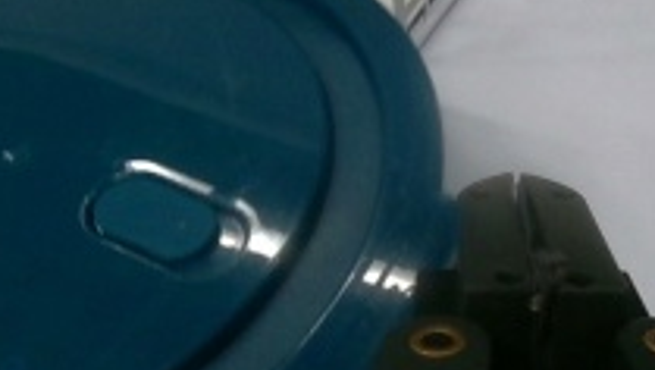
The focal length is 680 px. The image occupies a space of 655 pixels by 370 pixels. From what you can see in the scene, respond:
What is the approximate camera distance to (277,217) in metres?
0.101

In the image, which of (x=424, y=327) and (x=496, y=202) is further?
(x=496, y=202)

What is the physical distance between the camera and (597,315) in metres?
0.072

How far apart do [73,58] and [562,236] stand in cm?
10.1

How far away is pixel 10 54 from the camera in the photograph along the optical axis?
0.145 meters

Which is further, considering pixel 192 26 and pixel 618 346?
pixel 192 26

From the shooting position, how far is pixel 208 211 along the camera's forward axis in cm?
10.4

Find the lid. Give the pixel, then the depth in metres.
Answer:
[67, 252], 0.106 metres

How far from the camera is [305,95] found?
123 millimetres

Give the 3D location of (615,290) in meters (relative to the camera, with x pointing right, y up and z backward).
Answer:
(0.032, -0.012, -0.072)

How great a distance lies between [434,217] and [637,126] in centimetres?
13.0

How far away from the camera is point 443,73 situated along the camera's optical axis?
227mm

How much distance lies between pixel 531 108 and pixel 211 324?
0.149 m

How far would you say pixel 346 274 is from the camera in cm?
9.4

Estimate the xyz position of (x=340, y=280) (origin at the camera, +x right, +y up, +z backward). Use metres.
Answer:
(0.002, -0.013, -0.094)

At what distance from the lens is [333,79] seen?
5.07 inches

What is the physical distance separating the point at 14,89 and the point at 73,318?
0.055 m

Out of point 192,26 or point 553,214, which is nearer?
point 553,214
